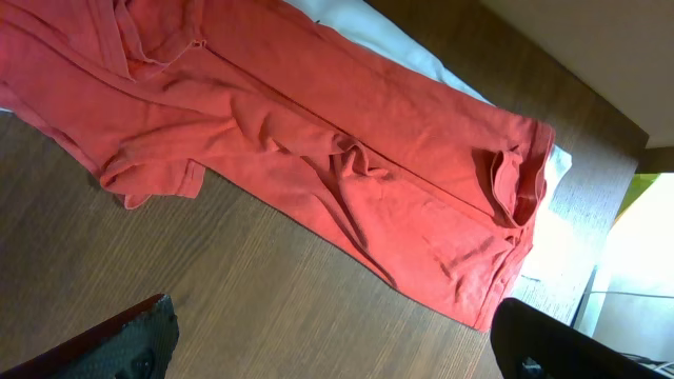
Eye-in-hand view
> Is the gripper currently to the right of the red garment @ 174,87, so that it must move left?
yes
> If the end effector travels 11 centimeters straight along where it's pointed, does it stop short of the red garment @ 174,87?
yes
